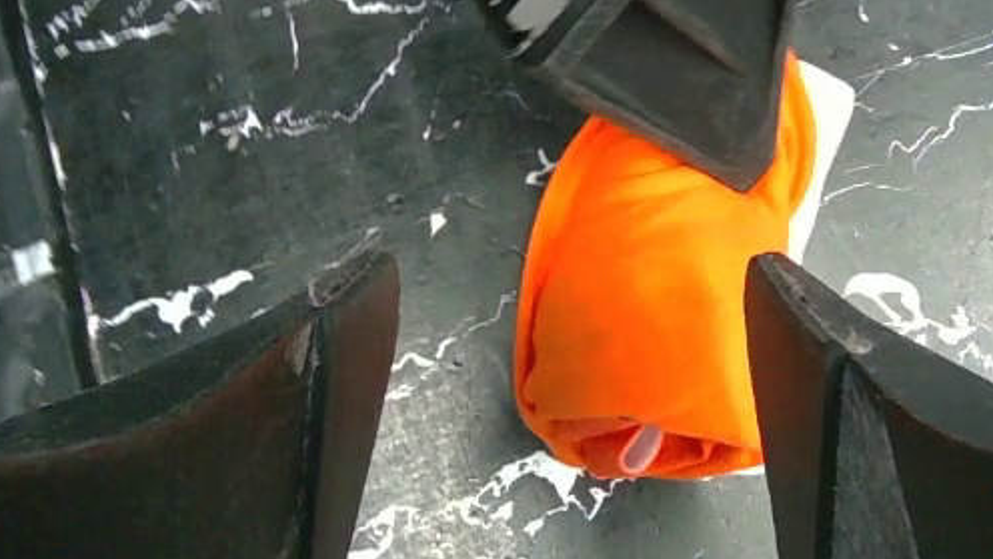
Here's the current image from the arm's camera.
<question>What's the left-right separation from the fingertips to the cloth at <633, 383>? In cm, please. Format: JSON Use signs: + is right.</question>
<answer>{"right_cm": 1.2}</answer>
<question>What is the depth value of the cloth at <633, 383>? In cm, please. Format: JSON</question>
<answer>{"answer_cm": 17.9}</answer>
